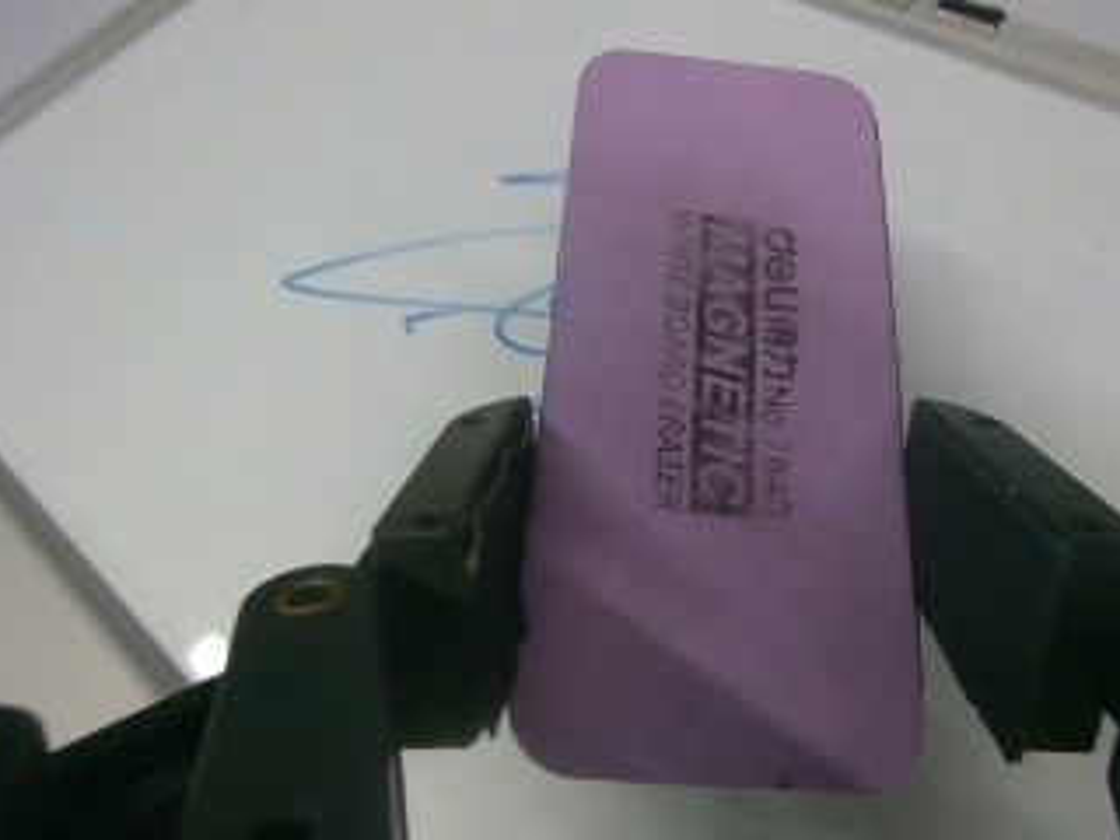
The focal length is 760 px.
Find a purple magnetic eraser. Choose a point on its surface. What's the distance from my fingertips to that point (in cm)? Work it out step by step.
Where the fingertips would meet: at (703, 463), depth ≈ 11.2 cm
Purple magnetic eraser: at (719, 656), depth ≈ 8.6 cm
Ahead = object depth - fingertip depth = 8.6 - 11.2 = -2.6 cm
Right of the fingertips ≈ 0.0 cm
Down from the fingertips ≈ 2.0 cm
Total distance = √(ahead² + right² + down²) = √((-2.6)² + 0.0² + 2.0²) = 3.3 cm
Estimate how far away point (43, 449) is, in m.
0.187
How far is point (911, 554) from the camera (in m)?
0.094
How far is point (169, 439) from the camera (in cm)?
18.3
